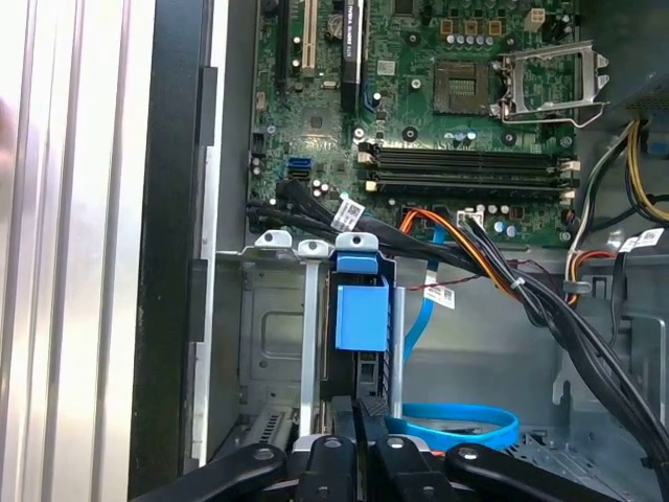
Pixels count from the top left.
**Camera-to-point x=116, y=450 range?**
Approximately 32.4 centimeters.

**Is point x=397, y=391 nearer to the camera than point x=548, y=420, or the other way round?**
Point x=397, y=391.

**What's the depth to point x=71, y=471?**
Approximately 32.3 centimeters.

**Is point x=18, y=267 less than 60 centimeters away from where the picture was taken?**
Yes.

**Estimate the extra distance from the camera to point x=198, y=229 compared with point x=172, y=484.**
Approximately 6.5 centimeters.

